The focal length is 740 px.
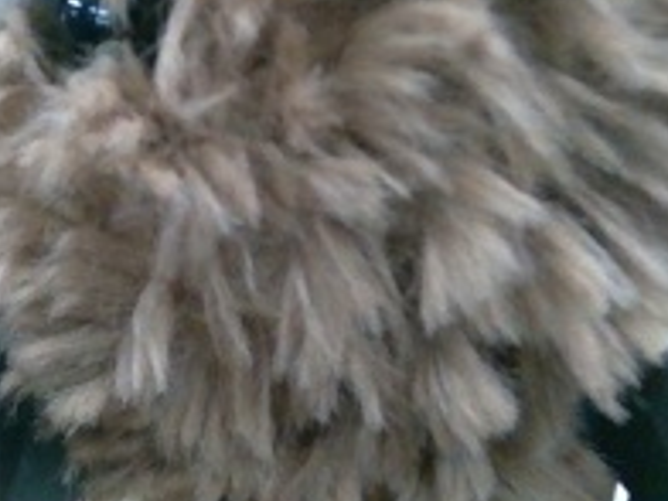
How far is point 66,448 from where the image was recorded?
75 mm

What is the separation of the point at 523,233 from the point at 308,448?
0.029m

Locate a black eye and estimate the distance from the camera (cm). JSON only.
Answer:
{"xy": [93, 5], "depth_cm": 6.1}

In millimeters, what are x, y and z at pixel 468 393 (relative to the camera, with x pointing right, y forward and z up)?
(11, 69, -13)

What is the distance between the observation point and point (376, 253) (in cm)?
6.4

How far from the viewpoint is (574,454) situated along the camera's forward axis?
8.1 cm

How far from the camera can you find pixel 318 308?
65mm

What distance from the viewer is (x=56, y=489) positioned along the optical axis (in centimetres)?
7.6

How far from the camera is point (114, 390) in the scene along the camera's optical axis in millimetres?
69

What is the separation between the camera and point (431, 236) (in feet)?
0.206

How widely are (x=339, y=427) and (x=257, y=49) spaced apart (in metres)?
0.036

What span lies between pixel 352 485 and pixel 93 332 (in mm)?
29

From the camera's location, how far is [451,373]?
69 millimetres

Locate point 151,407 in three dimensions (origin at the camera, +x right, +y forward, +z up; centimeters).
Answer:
(-1.8, 7.0, -1.5)
